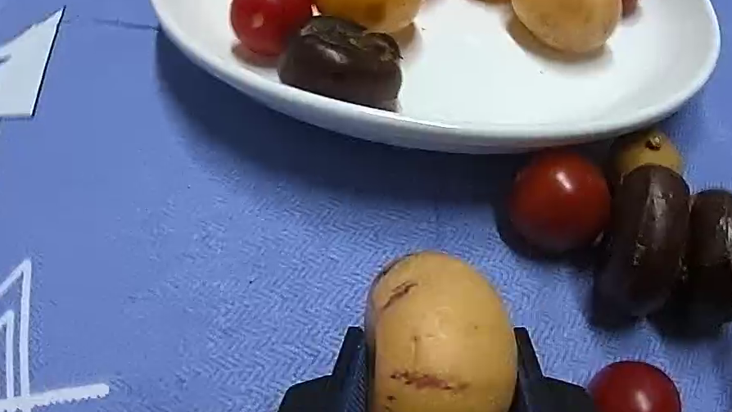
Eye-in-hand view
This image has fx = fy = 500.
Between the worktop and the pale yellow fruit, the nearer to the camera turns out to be the pale yellow fruit.
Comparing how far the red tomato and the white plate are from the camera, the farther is the white plate.
